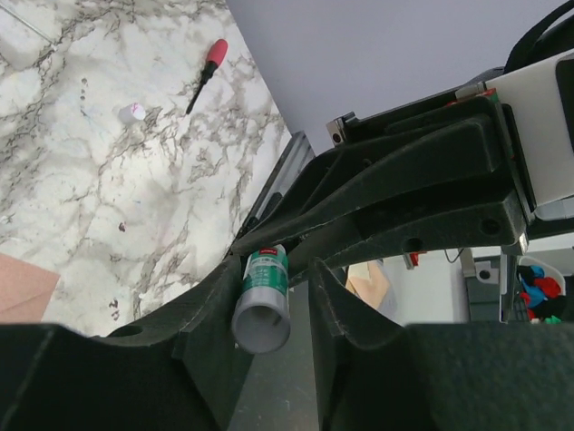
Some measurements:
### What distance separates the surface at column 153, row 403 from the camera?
6 centimetres

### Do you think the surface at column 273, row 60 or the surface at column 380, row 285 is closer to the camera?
the surface at column 273, row 60

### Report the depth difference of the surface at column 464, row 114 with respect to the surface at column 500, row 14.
-43 centimetres

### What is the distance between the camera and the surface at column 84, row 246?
34 centimetres

